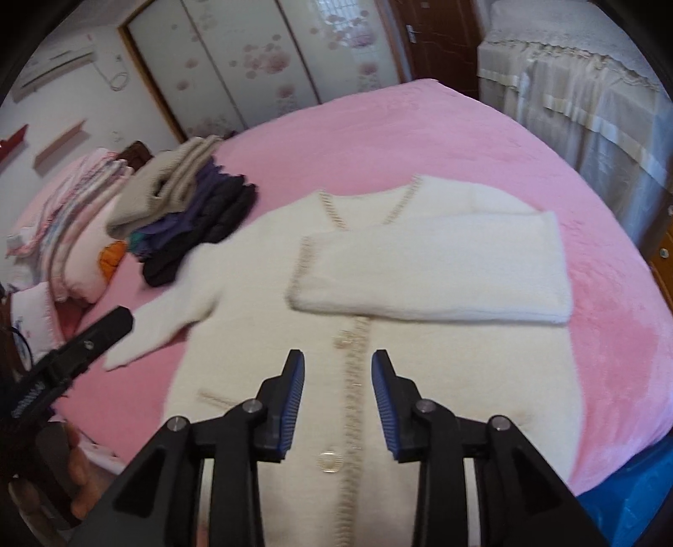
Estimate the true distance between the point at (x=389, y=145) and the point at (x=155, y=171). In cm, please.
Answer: 57.2
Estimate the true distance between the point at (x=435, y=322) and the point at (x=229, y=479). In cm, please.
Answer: 26.4
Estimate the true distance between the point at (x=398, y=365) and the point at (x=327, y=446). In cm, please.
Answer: 11.2
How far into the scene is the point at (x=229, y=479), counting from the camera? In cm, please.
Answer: 4.8
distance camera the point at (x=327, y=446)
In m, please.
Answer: 0.225
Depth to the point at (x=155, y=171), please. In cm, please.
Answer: 44.0
